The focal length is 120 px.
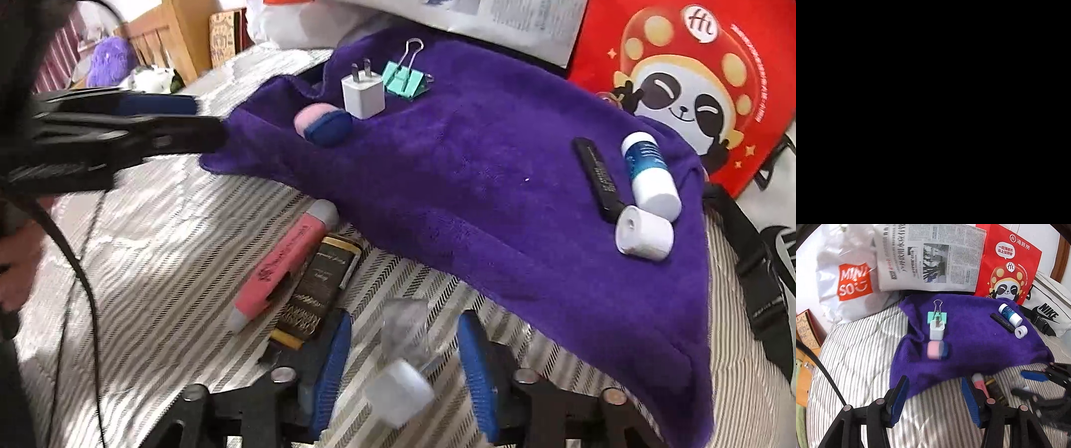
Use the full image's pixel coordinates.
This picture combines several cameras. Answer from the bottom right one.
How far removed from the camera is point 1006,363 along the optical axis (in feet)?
0.645

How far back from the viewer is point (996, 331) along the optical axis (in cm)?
26.3

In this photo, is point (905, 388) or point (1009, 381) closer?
point (905, 388)

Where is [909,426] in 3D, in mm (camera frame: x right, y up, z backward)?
(-33, -123, -125)

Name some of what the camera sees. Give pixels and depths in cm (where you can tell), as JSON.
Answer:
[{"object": "white charger", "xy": [936, 330], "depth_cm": 21.1}, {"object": "newspaper", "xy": [929, 256], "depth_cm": 23.4}, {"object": "purple towel", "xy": [976, 353], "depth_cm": 21.3}, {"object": "red panda bag", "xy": [1006, 264], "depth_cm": 25.1}, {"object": "green binder clip", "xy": [937, 315]}, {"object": "white roll", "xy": [1020, 332], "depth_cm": 24.8}]

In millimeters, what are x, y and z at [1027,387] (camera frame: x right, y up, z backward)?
(171, -88, -147)

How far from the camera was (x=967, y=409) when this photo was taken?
14.5cm

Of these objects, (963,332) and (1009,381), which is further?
(963,332)

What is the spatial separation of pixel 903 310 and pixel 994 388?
0.232m

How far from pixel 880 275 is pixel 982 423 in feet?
0.761

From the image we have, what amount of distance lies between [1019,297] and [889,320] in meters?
0.443

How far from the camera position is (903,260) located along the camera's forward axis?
0.710ft

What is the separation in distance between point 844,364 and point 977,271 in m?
0.386

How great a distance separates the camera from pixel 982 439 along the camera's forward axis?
109mm

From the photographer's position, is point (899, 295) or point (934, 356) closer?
point (934, 356)

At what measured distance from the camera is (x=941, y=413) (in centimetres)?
14.2

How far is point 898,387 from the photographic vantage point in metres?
0.090

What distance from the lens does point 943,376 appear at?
0.167 meters
